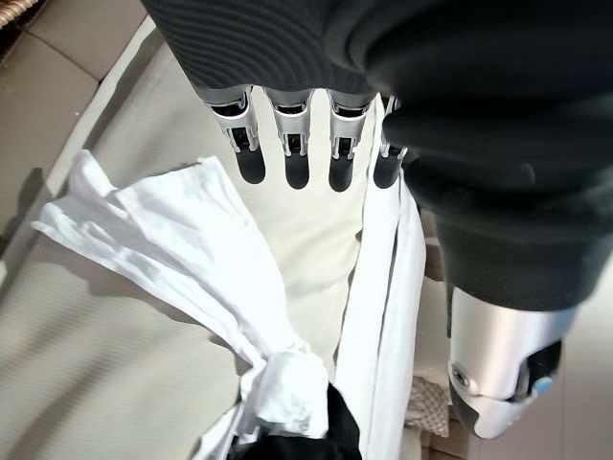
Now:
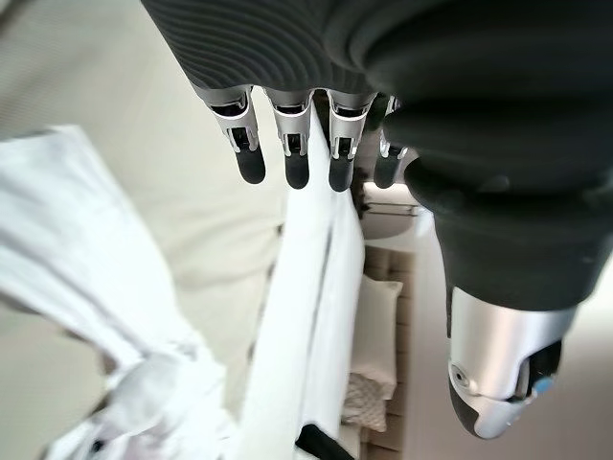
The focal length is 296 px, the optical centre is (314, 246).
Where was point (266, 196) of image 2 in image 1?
[350, 204]
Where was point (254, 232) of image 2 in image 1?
[340, 240]
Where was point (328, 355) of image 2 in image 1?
[396, 357]
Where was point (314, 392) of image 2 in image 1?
[384, 394]
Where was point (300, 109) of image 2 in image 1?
on the gripper
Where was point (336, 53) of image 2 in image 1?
on the gripper
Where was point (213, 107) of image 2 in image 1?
on the gripper
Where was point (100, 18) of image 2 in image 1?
hidden
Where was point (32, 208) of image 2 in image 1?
[187, 232]
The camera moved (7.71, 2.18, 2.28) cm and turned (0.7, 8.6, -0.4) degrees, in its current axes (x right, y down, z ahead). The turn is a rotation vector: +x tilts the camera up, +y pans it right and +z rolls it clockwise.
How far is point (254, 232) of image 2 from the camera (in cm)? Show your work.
Same point in image 1: (340, 240)
Lens distortion: small
Without the rotation = (340, 240) rotated by (-0.7, -8.6, 0.4) degrees = (296, 244)
Shift in x = 296 - 254 = 42 px
Pixels from centre = 296 - 314 = -18 px
Depth = (focal length * move right - pixels from centre * move ahead) / shift = (296 * 7.71 - (-18) * 2.28) / 42 = (2282.16 - (-41.04)) / 42 = 2323.2 / 42 = 55.3 cm
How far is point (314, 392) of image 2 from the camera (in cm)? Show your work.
Same point in image 1: (384, 394)
Lens distortion: small
Without the rotation = (384, 394) rotated by (-0.7, -8.6, 0.4) degrees = (338, 395)
Shift in x = 338 - 314 = 24 px
Pixels from centre = 338 - 314 = 24 px
Depth = (focal length * move right - pixels from centre * move ahead) / shift = (296 * 7.71 - 24 * 2.28) / 24 = (2282.16 - 54.72) / 24 = 2227.44 / 24 = 92.8 cm
